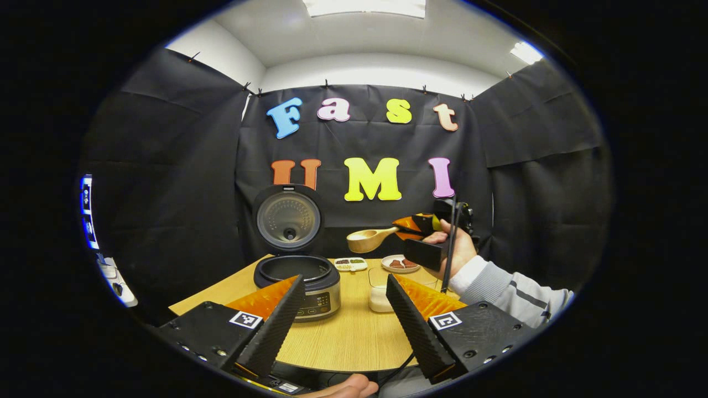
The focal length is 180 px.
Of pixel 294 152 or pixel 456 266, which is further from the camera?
pixel 294 152

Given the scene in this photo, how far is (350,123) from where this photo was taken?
3.575ft

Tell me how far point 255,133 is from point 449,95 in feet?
5.271

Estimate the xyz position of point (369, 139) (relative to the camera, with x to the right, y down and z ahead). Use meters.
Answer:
(0.097, -0.459, 1.089)

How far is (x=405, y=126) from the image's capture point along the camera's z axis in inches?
42.98

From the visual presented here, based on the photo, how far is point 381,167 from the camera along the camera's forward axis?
1083mm

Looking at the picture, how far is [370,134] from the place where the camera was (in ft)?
3.579

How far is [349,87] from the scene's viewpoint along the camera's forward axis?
1090 mm

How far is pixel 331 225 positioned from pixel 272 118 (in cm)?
95.6

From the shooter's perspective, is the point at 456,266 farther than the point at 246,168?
No

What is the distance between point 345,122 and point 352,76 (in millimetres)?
657

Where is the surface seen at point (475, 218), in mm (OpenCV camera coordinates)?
(854, 136, 1035)

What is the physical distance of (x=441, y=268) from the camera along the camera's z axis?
0.698ft

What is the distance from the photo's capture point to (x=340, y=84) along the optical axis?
109.4 cm

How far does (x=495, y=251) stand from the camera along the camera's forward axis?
3.102ft

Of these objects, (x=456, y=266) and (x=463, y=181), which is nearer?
(x=456, y=266)

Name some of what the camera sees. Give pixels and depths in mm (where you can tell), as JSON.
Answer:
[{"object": "table", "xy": [354, 342]}, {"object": "rice cooker", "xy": [322, 289], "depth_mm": 344}]

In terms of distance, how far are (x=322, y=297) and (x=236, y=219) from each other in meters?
0.933
